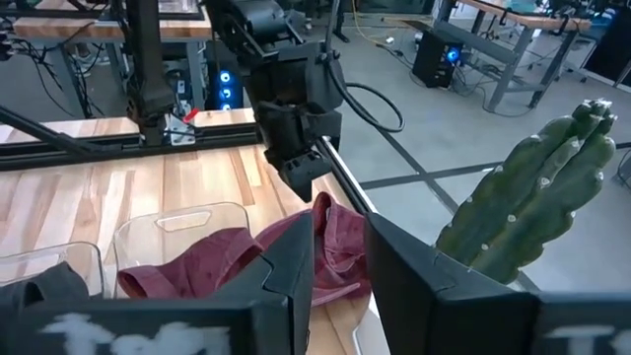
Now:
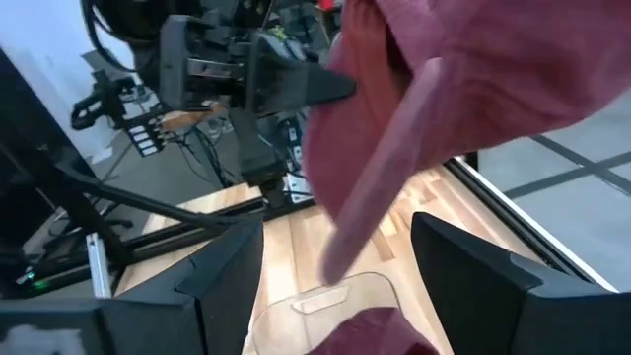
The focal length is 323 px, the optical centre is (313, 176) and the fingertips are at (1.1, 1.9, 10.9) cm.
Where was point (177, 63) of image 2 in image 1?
out of view
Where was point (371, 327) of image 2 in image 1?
[221, 241]
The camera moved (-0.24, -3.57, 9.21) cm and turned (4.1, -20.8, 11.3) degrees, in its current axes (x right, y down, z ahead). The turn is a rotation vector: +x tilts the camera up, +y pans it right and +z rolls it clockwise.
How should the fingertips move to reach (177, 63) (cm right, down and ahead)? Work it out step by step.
Same point in image 1: out of view, so can't triangulate
Estimated depth ≈ 19.7 cm
Right of the camera = (x - centre x) × depth / focal length = (177 - 313) × 19.7 / 323 = -8.3 cm
Down from the camera = (y - centre y) × depth / focal length = (63 - 176) × 19.7 / 323 = -6.9 cm
From the fingertips = (right, down, depth) - fingertips = (-8.3, -6.9, 19.7) - (1.1, 1.9, 10.9) = (-9.4, -8.8, 8.8) cm
If I closed now, would that point be between the fingertips? no
